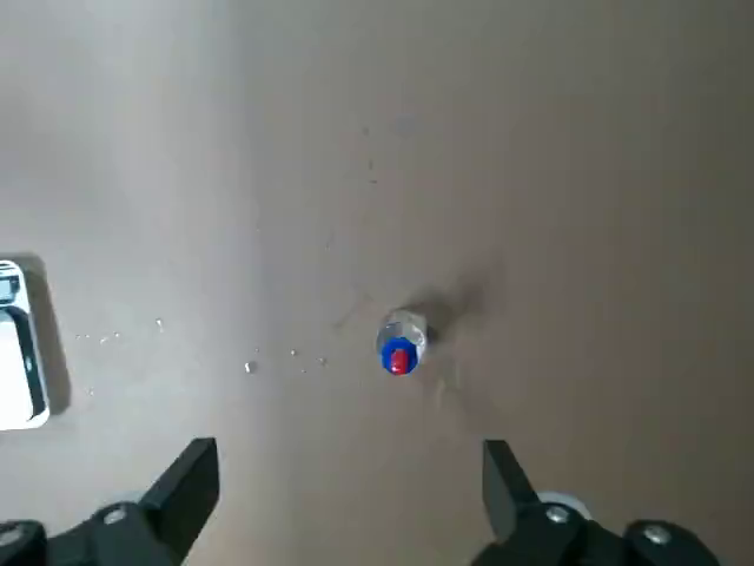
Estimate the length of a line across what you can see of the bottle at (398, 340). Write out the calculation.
Physical size ≈ 4.9 cm
Endpoints: (378, 334), (425, 350)
Size in pixels = √((425 − 378)² + (350 − 334)²) = 50 px
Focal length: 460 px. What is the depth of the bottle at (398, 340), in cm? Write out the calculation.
Distance = focal length × physical size / size in pixels = 460 × 4.9 / 50 = 45.1 cm
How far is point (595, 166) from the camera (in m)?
0.493
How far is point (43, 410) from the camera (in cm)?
54.3
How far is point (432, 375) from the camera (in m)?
0.535
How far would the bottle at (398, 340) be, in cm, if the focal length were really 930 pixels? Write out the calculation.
Distance = focal length × physical size / size in pixels = 930 × 4.9 / 50 = 91.1 cm
